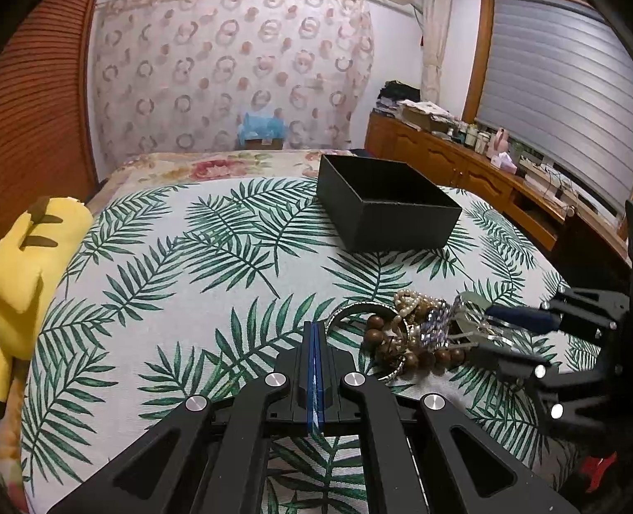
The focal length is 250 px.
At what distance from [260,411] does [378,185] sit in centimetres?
32.3

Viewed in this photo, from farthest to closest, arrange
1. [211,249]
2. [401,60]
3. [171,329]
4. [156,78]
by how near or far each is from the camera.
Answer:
[401,60]
[156,78]
[211,249]
[171,329]

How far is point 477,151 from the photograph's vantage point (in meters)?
1.400

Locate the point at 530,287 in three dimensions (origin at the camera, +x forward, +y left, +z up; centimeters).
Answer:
(24.5, -28.3, -3.7)

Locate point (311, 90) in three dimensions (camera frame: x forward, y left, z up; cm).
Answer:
(176.5, 4.1, 137.4)

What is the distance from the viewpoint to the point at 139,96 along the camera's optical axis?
50.49 inches

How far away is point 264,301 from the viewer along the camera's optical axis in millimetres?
184

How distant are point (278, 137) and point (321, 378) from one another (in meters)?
2.019

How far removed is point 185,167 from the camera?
1.053 meters

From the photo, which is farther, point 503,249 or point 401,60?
point 401,60

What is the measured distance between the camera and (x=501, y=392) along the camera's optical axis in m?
0.138

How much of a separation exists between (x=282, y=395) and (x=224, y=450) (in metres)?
0.030

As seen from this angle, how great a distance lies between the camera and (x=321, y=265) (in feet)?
0.734

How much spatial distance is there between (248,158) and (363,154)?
0.693 m

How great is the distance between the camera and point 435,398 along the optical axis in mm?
65

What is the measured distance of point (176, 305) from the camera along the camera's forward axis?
16.8 centimetres

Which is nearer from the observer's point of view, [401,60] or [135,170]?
[135,170]

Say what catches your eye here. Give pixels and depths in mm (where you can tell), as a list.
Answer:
- wooden sideboard (500, 182): 1072 mm
- yellow plush toy (25, 274)
- open black box (387, 208): 214 mm
